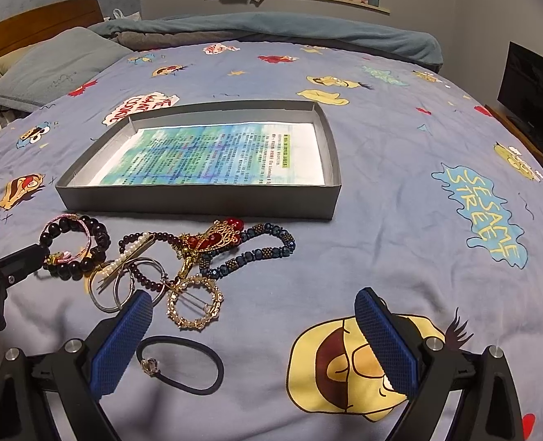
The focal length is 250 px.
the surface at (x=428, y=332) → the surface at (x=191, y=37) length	1.30 m.
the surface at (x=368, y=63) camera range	0.72 m.
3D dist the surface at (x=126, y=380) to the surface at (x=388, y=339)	0.16 m.
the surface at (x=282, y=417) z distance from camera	0.12 m.
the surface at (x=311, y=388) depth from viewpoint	0.13 m.
